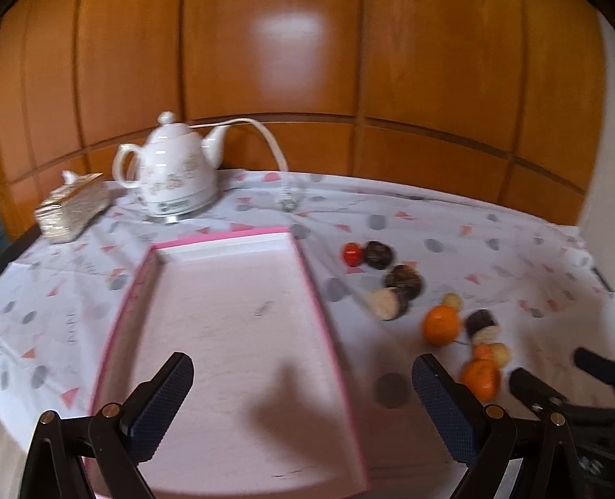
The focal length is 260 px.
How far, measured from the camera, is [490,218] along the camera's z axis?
480 mm

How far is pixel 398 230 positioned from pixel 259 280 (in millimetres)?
243

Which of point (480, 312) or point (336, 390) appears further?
point (480, 312)

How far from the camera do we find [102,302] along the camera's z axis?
251 millimetres

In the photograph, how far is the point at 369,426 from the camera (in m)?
0.156

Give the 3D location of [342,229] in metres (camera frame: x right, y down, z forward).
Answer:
(0.053, -0.031, 0.396)

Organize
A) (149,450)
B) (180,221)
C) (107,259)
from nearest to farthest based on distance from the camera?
(149,450) < (107,259) < (180,221)

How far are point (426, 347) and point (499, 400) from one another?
95 millimetres

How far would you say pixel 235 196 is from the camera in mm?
500

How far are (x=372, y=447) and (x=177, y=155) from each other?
0.465 meters

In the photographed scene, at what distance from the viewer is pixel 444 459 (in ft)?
0.409

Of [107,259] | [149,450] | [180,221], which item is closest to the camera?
[149,450]

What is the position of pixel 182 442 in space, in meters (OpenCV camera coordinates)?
(-0.090, 0.135, 0.133)

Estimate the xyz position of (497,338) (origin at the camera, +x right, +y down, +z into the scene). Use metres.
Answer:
(0.215, 0.093, 0.226)

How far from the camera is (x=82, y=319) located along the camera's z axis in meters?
0.223

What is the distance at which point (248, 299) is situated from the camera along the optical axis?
264 millimetres

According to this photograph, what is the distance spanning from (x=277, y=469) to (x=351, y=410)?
7.1 cm

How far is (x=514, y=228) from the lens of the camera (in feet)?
1.530

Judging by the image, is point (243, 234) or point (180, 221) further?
point (180, 221)

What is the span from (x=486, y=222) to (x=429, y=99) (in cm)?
28.4

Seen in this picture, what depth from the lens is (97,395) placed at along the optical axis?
12.8cm

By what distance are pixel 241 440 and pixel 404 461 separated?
11.7 cm

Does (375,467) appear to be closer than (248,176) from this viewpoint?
Yes
